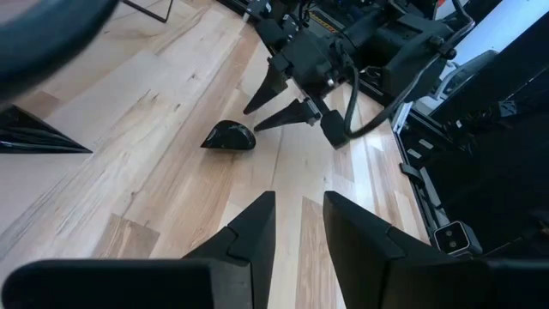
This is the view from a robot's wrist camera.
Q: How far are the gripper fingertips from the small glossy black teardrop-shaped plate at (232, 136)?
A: 21.9 cm
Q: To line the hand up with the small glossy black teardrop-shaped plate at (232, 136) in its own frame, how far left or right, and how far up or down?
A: left by 6.1 cm / down by 3.1 cm
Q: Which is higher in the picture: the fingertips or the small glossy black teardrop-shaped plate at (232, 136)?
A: the small glossy black teardrop-shaped plate at (232, 136)
